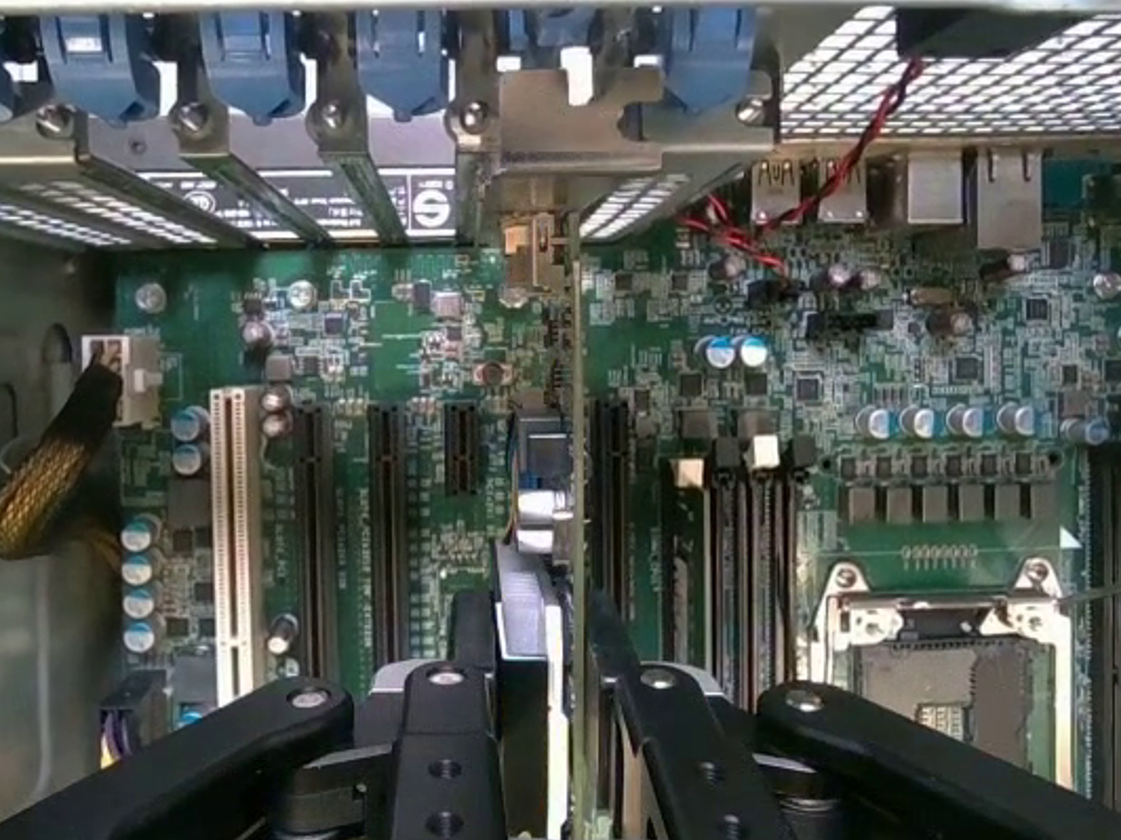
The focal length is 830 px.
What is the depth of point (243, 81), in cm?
10.7
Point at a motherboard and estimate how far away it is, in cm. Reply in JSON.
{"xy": [843, 443], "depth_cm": 23.3}
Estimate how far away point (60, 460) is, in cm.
16.3
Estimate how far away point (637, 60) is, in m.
0.12
